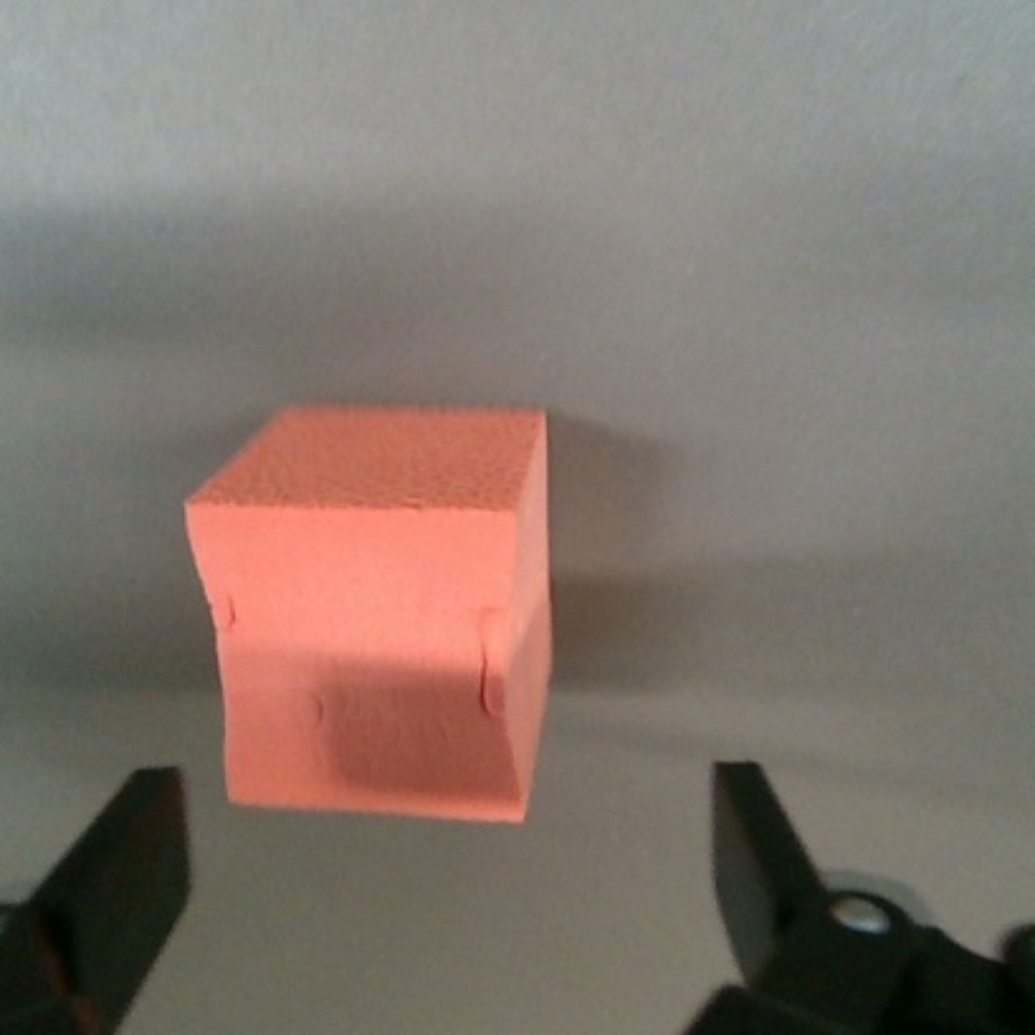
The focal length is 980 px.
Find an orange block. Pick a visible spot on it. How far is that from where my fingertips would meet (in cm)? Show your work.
Where the fingertips would meet: pixel (450, 788), depth ≈ 16.4 cm
Orange block: pixel (370, 540), depth ≈ 16.0 cm
Ahead = object depth - fingertip depth = 16.0 - 16.4 = -0.4 cm
Right of the fingertips ≈ -1.3 cm
Down from the fingertips ≈ -4.2 cm
Straight-line distance = √(ahead² + right² + down²) = √((-0.4)² + (-1.3)² + (-4.2)²) = 4.4 cm
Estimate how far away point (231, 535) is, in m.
0.164
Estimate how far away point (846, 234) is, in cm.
19.9
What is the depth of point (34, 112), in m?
0.203
